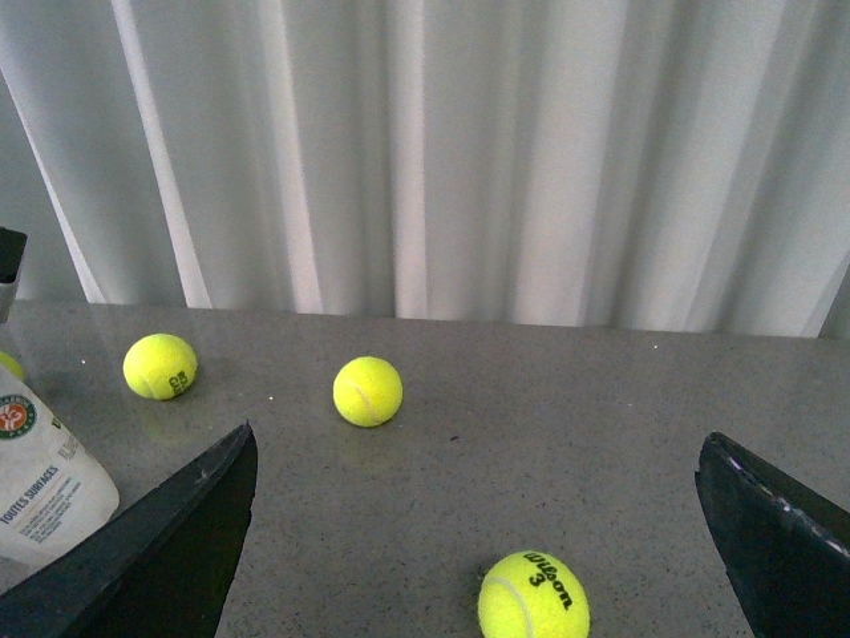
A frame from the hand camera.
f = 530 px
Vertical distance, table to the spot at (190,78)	11.8 in
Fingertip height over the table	11.1 in
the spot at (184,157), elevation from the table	8.4 in
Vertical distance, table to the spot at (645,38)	13.5 in
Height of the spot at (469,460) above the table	0.0 in
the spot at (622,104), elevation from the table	11.0 in
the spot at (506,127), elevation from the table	9.8 in
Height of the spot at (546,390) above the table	0.0 in
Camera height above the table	13.8 in
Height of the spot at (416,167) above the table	8.1 in
